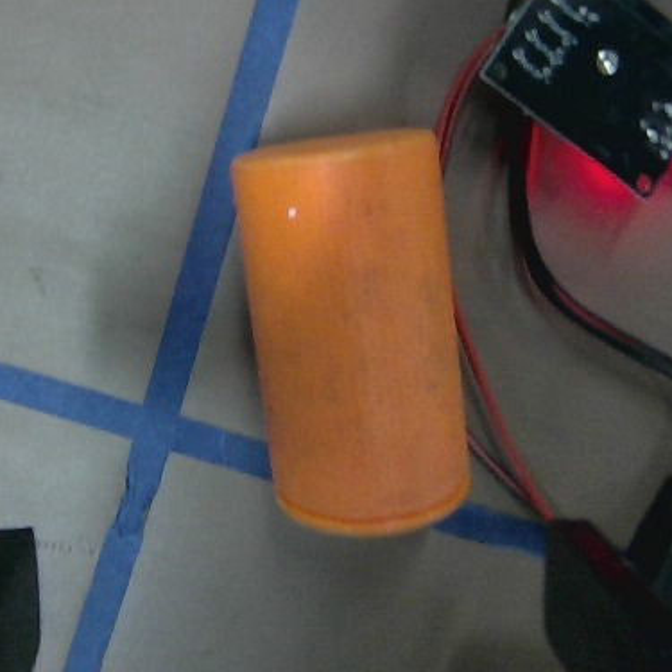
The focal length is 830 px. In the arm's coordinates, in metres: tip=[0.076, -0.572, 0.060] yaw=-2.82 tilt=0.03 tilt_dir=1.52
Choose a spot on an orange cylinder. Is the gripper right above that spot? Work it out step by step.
Orange cylinder: at (341, 214)
Where the gripper would land: (277, 480)
Error right in the picture ≈ 0.013 m
Error up in the picture ≈ 0.062 m
Picture right, in the arm's axes = (cos(yaw), sin(yaw)) = (cos(-2.82), sin(-2.82)) = (-0.949, -0.316)
Picture up, in the arm's axes = (-sin(yaw), cos(yaw)) = (0.316, -0.949)
Move = error right · picture right + error up · picture up = 0.013 · (-0.949, -0.316) + 0.062 · (0.316, -0.949) = (0.007, -0.063) m
Goal = tip + move = (0.076, -0.572) + (0.007, -0.063) = (0.083, -0.635) m
Length of the move = √(0.007² + (-0.063)²) = 0.063 m
Lined up (within 0.02 m)? 0.063 ≥ 0.02, so no
